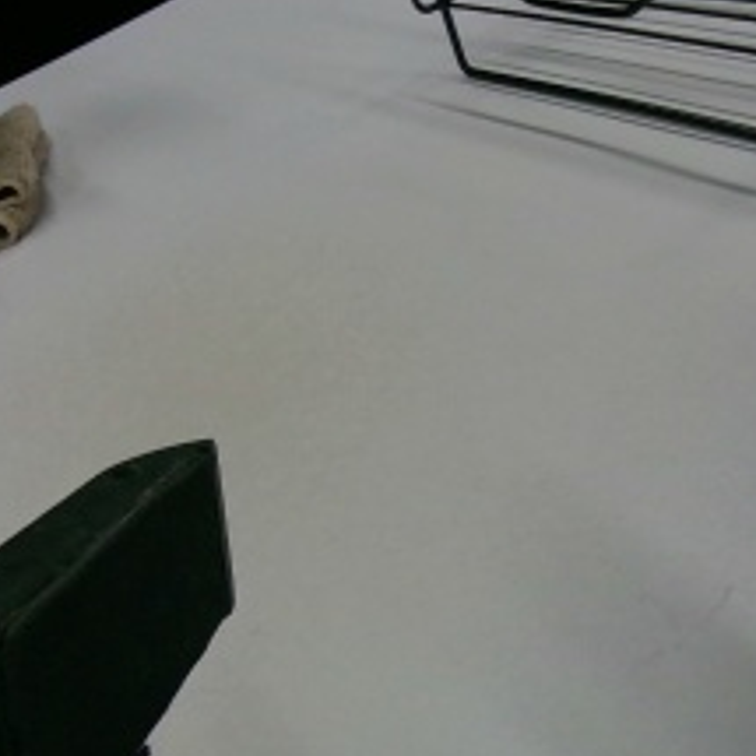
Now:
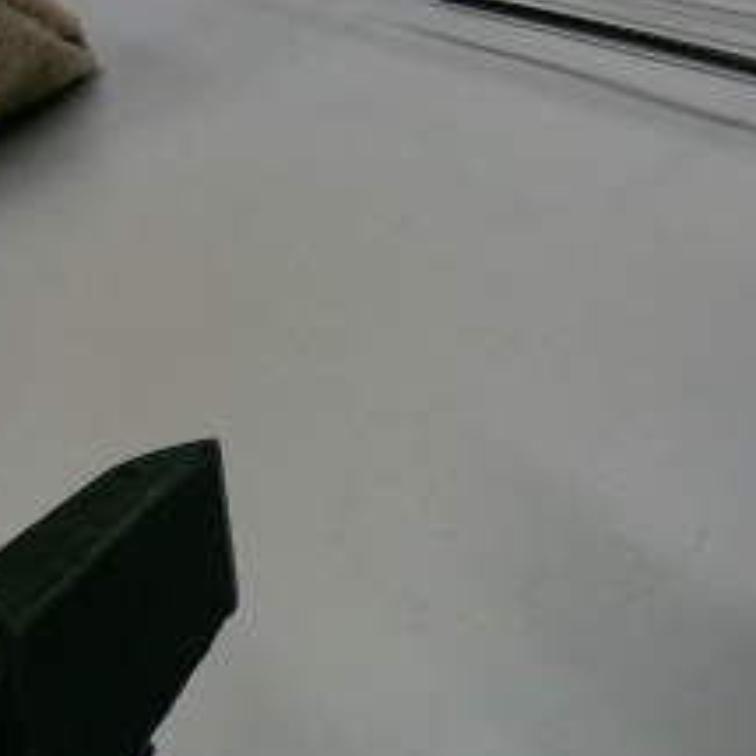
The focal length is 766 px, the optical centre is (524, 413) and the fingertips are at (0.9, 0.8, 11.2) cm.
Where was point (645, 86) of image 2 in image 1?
[665, 157]
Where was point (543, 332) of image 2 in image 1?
[571, 393]
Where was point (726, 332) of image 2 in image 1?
[747, 392]
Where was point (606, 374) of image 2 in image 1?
[633, 434]
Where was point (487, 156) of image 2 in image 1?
[513, 225]
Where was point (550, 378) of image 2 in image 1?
[578, 437]
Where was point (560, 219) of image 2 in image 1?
[585, 285]
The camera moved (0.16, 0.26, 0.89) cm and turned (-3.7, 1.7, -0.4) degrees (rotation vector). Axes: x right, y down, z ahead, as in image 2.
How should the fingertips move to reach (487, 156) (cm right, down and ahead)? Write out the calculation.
Same point in image 1: (513, 225)
Lens distortion: small, but there's too little parallax to triangulate reliably
Depth ~ 25.4 cm
Right of the camera = (x - centre x) * depth / focal length = (487 - 524) * 25.4 / 766 = -1.2 cm
Down from the camera = (y - centre y) * depth / focal length = (156 - 413) * 25.4 / 766 = -8.5 cm
From the fingertips = (right, down, depth) - fingertips = (-1.2, -8.5, 25.4) - (0.9, 0.8, 11.2) = (-2.1, -9.3, 14.2) cm
Between the fingers? no
